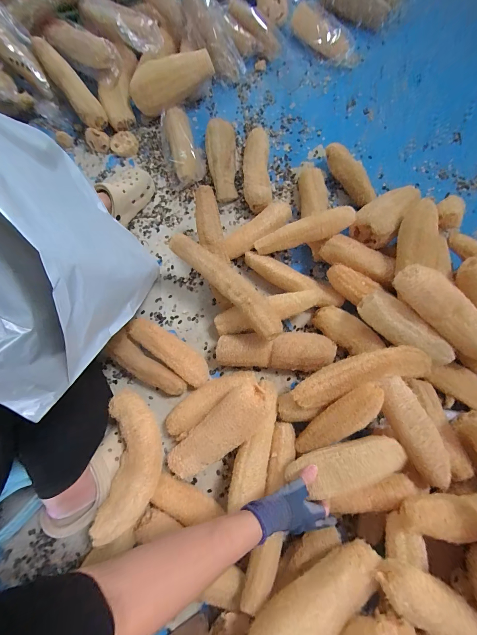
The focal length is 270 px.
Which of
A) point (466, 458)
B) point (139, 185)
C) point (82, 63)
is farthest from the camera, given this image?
point (82, 63)

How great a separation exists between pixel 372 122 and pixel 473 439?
0.857m

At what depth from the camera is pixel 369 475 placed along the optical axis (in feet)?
1.472

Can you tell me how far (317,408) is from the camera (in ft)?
1.746

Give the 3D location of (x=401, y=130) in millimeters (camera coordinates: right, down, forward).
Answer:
(477, -542, 805)

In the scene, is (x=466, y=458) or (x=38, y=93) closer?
(x=466, y=458)

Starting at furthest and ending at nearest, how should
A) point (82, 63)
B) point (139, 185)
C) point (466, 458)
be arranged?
point (82, 63)
point (139, 185)
point (466, 458)

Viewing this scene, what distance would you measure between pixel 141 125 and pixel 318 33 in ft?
2.077

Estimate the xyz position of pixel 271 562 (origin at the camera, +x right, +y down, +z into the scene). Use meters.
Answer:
(0.059, 0.433, 0.469)

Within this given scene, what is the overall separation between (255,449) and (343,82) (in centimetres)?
111.1

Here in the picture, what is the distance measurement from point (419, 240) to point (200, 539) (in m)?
0.639

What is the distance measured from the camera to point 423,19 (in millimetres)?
925

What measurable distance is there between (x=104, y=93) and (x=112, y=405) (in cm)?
86.2

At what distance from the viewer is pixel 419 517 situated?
0.397 m

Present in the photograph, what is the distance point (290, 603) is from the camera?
0.395 m

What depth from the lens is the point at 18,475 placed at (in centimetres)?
45.5

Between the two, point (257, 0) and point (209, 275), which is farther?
point (257, 0)

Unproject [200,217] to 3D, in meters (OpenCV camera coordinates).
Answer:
(-0.086, -0.226, 0.634)

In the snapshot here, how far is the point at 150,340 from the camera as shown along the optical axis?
1.979 ft

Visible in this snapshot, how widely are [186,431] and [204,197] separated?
0.508 m

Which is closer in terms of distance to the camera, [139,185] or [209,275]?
[209,275]

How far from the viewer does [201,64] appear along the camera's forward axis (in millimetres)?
751

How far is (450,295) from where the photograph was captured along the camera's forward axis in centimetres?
48.3
